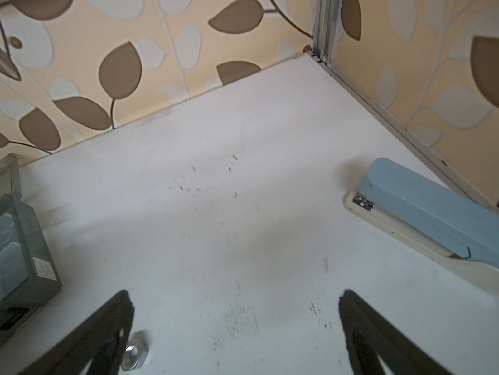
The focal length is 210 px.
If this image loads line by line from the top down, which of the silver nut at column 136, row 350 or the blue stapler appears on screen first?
the blue stapler
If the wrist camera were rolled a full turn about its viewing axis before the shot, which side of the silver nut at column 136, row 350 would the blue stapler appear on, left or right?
right
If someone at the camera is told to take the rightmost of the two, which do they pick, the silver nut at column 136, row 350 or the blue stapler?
the blue stapler
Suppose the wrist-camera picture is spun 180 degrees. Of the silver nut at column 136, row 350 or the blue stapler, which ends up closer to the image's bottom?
the blue stapler
